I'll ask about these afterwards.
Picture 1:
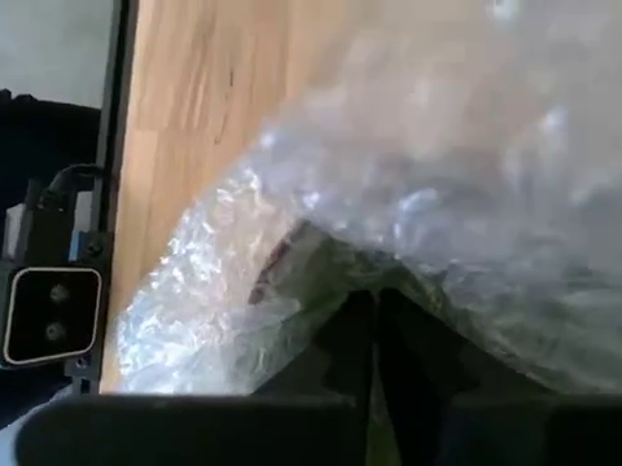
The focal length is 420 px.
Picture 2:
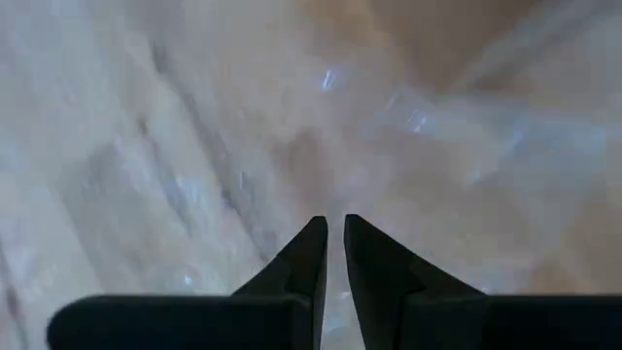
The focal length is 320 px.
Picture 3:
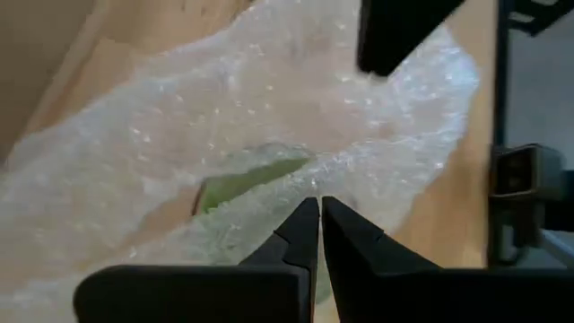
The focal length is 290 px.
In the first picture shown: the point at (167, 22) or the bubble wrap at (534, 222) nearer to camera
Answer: The bubble wrap at (534, 222)
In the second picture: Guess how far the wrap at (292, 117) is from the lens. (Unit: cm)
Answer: 19.1 cm
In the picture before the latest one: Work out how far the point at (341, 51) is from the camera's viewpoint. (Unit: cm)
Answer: 19.6 cm
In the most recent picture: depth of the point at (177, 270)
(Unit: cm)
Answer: 3.8 cm
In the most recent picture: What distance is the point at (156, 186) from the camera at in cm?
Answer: 25.4 cm
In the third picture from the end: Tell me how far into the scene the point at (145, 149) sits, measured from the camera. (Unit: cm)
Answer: 23.0 cm
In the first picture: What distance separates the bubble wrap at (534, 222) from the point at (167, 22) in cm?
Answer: 20.9 cm
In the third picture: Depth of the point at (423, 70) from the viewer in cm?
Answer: 32.2 cm
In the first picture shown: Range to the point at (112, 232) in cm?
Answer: 23.6 cm
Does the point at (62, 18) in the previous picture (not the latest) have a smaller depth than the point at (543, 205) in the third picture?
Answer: Yep
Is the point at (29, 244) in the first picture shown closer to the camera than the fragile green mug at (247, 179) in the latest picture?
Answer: Yep
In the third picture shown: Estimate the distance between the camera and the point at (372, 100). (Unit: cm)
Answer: 30.5 cm
